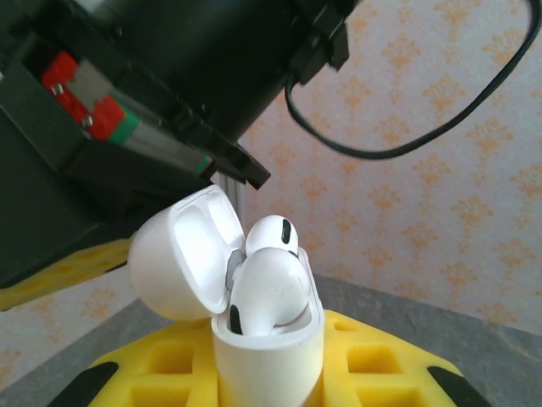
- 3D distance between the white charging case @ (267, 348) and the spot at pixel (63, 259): 0.061 metres
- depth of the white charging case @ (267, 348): 0.052 metres
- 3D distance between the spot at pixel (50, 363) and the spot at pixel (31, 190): 0.506 metres
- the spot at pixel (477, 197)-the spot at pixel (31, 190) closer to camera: the spot at pixel (31, 190)
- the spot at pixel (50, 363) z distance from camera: 0.464 metres
